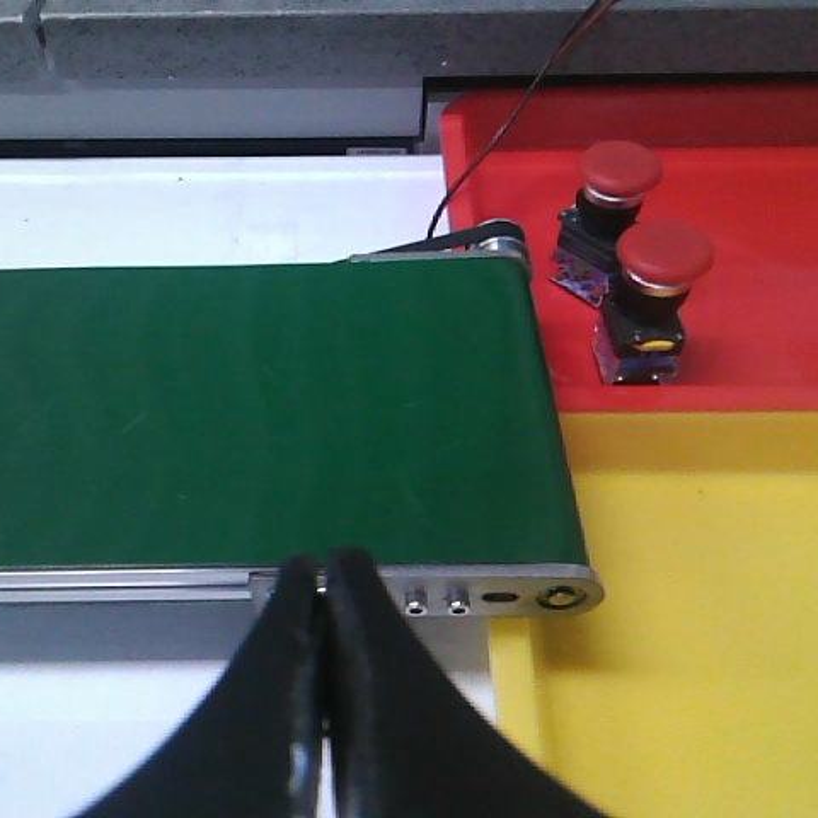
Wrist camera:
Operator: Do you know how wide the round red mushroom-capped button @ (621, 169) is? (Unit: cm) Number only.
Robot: 4
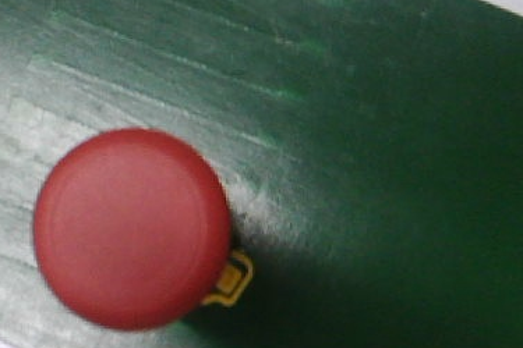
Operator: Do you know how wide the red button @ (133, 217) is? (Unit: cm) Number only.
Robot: 3
